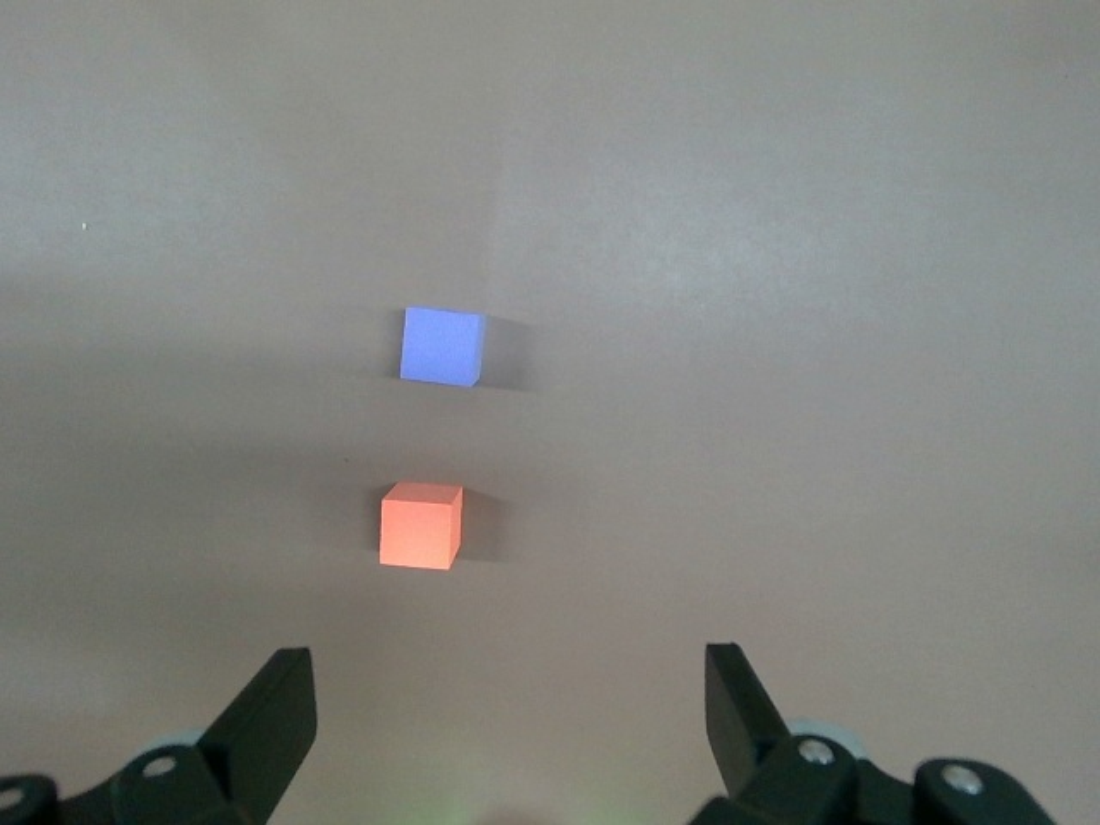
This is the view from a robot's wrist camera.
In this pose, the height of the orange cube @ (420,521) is 58 mm.
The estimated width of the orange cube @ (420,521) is 67 mm.
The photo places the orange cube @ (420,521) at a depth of 576 mm.
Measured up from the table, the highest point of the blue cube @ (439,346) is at 59 mm.
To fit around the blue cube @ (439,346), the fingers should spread 66 mm.
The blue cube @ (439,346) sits 544 mm from the camera.
